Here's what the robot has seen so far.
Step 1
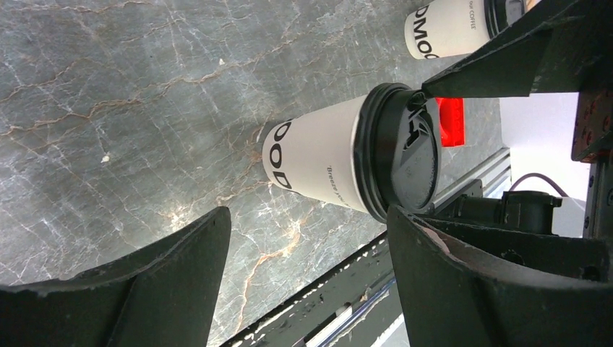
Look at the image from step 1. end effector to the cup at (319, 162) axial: 5cm
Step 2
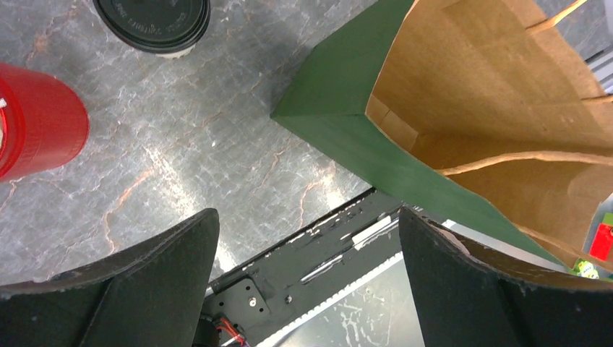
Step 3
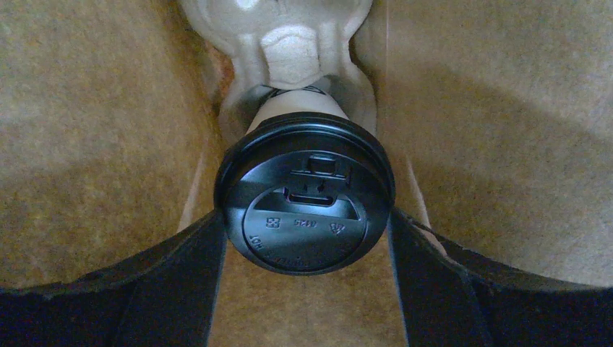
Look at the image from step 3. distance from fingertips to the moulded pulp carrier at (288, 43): 11cm
